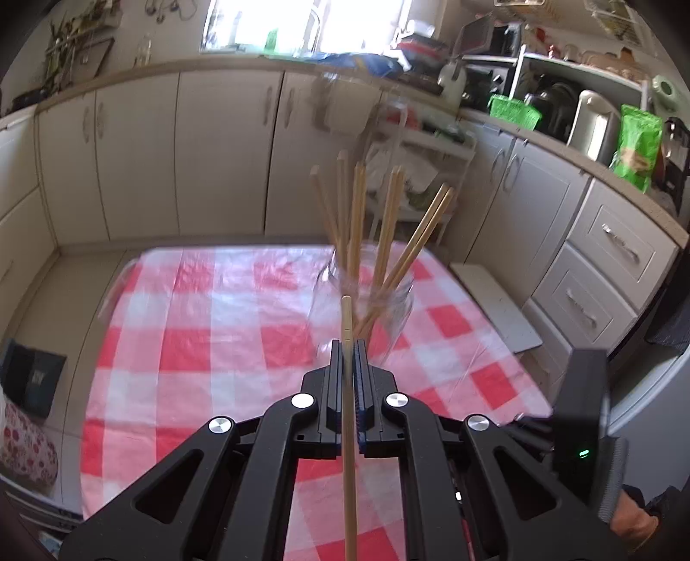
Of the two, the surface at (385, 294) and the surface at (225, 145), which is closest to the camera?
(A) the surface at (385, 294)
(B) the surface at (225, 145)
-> (A)
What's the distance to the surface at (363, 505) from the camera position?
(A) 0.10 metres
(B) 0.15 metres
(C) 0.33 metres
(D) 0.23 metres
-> (B)
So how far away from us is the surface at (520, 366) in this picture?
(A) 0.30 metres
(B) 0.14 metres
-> (A)
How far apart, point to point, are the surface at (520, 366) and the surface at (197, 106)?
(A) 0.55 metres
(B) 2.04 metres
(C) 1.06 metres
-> (C)
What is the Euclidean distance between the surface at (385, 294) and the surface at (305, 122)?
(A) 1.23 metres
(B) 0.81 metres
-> (B)
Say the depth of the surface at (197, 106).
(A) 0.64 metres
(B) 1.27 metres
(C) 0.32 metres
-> (A)
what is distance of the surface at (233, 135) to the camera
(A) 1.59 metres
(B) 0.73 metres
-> (B)
